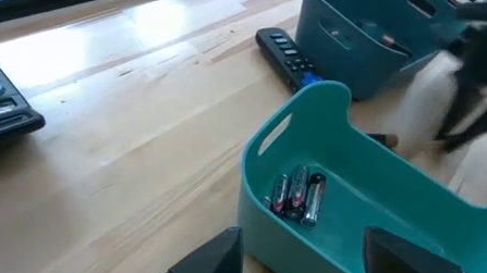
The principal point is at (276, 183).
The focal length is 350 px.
Operator: Where does the dark battery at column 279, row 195 lie, in centimeters, relative to the point between the gripper's closed fingertips? Use camera axes x right, y down, z forward.
Robot: (-0.7, -0.9, 17.9)
Operator: where is the black remote control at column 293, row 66 relative to the camera? answer as x, y, z in centimeters, using x right, y down, z forward.
Robot: (1.9, -12.5, 37.8)
